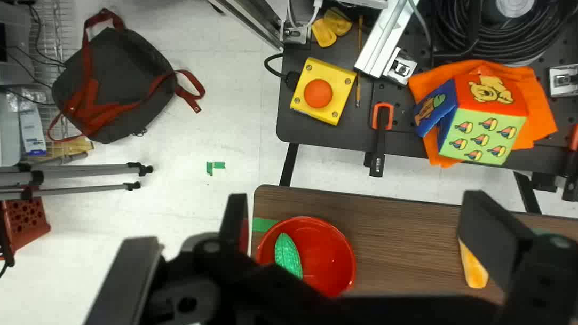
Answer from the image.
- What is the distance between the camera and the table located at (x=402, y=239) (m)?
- 0.7 meters
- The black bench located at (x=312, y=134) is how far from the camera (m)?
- 0.6 meters
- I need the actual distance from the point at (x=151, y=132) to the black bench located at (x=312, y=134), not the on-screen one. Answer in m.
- 1.1 meters
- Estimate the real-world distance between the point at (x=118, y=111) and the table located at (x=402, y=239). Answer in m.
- 1.2 meters
